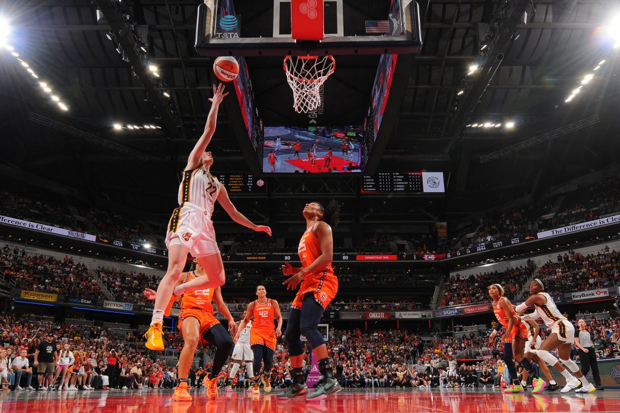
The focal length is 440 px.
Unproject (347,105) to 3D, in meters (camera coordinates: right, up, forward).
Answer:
(2.01, 5.48, 23.75)

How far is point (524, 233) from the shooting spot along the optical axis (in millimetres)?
29953

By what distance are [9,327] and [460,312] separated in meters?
25.8

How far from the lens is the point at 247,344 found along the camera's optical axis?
1183 cm

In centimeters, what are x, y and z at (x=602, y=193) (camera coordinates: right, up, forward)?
(1927, 83, 2889)

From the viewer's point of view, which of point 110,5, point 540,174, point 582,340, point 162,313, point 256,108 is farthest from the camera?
point 540,174

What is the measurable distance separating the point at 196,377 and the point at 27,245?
54.8 ft

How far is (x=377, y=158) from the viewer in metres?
21.6

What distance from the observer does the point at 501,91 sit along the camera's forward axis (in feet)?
75.3

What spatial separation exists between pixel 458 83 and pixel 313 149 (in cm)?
784

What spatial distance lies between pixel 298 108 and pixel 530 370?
1790cm

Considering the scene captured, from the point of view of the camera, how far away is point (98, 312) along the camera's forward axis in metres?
30.7

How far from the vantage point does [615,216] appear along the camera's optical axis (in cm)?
2564

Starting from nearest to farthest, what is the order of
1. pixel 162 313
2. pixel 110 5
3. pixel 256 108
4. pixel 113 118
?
pixel 162 313 → pixel 110 5 → pixel 256 108 → pixel 113 118

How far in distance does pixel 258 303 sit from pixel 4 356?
845cm

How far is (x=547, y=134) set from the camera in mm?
27859

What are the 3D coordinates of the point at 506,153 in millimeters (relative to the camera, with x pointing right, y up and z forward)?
(13295, 3612, 29750)

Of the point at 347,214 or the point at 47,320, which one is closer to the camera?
the point at 47,320

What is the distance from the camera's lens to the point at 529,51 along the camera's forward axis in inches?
758

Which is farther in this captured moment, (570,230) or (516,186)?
(516,186)

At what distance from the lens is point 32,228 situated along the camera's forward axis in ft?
88.3

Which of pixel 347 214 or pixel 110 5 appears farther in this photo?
pixel 347 214

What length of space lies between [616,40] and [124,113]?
78.6 ft
